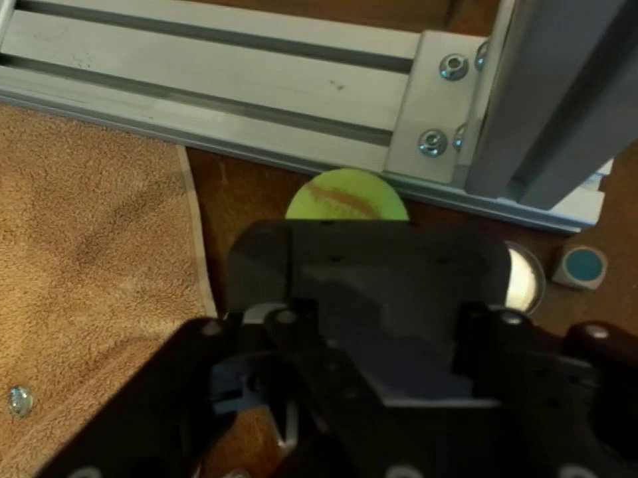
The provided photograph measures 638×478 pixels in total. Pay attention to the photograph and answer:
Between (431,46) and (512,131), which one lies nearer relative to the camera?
(512,131)

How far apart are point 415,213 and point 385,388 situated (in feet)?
0.529

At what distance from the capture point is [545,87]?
0.411ft

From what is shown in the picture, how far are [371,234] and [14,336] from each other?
0.931 ft

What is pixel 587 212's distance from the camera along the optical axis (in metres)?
0.232

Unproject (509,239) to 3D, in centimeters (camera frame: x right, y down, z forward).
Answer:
(10.3, 0.1, 27.4)

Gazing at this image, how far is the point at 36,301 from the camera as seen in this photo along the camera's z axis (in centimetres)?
32.0

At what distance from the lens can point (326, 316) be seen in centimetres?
14.2

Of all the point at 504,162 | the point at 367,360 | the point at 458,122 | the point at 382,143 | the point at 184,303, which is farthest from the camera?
the point at 184,303

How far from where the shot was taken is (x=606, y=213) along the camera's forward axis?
269 millimetres

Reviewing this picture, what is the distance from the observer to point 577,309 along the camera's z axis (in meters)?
0.265

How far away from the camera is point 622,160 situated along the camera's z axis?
272 millimetres

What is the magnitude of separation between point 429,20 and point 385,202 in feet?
0.496

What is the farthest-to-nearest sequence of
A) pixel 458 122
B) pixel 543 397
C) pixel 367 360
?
pixel 458 122 → pixel 367 360 → pixel 543 397

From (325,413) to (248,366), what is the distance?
0.035m

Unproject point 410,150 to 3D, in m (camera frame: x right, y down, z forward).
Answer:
(0.046, -0.045, 0.251)

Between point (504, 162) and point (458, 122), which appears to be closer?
point (504, 162)

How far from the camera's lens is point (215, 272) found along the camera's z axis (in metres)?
0.309

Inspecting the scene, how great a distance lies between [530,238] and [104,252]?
0.263 m

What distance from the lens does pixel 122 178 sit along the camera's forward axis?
12.80 inches

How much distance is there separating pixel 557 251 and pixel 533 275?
1.8 centimetres

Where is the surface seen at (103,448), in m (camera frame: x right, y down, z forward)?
(-0.036, 0.035, 0.079)

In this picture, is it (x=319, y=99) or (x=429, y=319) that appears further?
(x=319, y=99)
